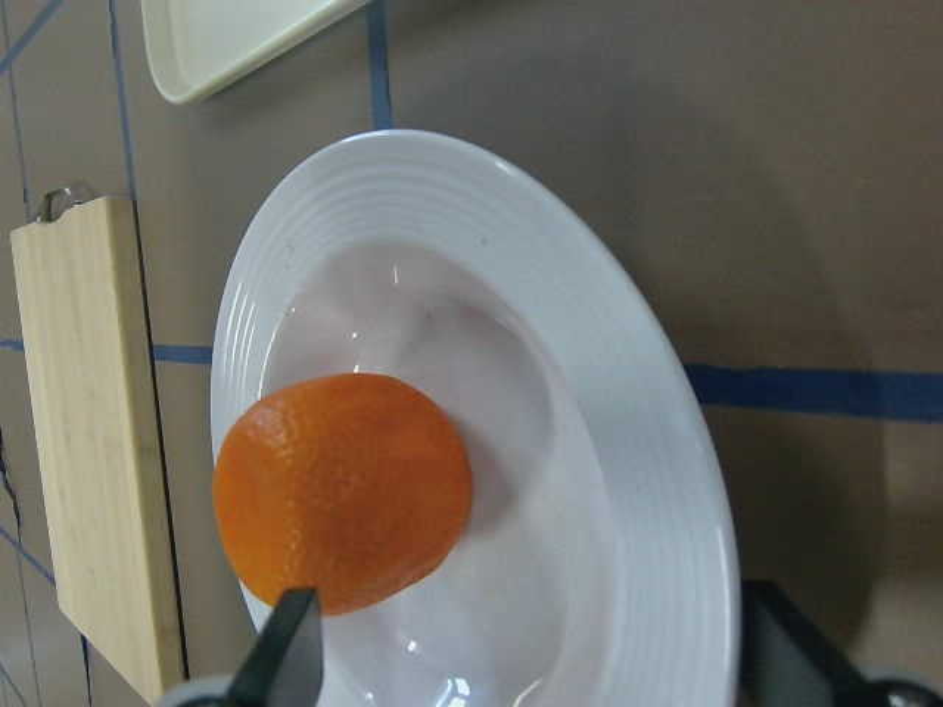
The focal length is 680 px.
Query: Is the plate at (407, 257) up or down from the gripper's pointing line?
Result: up
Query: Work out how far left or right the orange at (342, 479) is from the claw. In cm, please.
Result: left: 4.7 cm
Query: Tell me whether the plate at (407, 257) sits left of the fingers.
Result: yes
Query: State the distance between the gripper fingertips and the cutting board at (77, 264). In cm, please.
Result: 41.9 cm
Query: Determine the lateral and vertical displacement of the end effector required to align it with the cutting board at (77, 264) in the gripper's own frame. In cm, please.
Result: left: 27.7 cm, up: 9.0 cm
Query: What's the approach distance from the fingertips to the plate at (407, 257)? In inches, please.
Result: 2.0 in
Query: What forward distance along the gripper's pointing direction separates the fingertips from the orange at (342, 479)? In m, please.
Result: 0.024 m
